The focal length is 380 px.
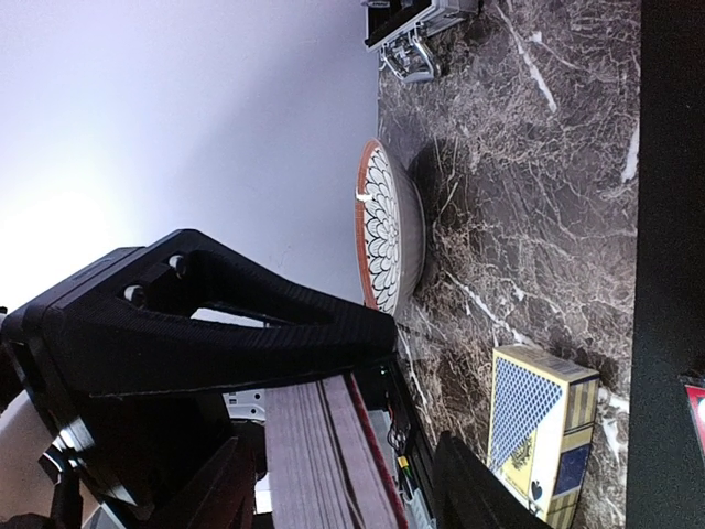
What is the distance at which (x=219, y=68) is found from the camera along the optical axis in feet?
1.54

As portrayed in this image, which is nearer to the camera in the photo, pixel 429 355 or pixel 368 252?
pixel 429 355

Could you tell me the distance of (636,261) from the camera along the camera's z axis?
0.11m

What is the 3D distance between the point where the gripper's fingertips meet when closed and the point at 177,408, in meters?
0.06

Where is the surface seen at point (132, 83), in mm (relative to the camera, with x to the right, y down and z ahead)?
(-310, -269, 455)

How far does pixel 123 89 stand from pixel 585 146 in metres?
0.58

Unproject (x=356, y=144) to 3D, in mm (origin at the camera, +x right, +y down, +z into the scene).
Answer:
(21, -178, 540)

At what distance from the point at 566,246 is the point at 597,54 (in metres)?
0.09

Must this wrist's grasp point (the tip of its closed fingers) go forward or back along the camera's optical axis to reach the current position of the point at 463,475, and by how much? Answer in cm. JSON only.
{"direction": "back", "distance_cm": 2.3}

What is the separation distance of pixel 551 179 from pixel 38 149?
27.12 inches

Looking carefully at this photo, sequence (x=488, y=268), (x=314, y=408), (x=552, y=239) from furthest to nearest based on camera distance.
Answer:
(x=488, y=268)
(x=552, y=239)
(x=314, y=408)

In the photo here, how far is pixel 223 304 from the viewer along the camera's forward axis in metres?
0.11

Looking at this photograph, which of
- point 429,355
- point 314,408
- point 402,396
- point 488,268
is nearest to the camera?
point 314,408

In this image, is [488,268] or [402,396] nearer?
[488,268]

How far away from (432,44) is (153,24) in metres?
0.41

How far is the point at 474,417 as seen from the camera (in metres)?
0.26

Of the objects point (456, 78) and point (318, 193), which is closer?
point (456, 78)

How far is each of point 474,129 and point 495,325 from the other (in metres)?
0.13

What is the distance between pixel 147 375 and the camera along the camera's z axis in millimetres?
72

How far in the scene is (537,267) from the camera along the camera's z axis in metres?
0.18

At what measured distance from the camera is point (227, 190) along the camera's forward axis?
0.55 metres

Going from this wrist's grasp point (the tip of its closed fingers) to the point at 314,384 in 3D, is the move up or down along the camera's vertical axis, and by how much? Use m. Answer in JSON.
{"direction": "up", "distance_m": 0.026}

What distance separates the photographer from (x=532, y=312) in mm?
185

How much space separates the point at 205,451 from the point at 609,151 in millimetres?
201

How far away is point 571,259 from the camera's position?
0.498 feet

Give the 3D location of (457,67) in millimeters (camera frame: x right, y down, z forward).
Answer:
(84, -144, 241)

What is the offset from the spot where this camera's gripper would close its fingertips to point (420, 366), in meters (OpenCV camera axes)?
(0.082, 0.055, 0.288)
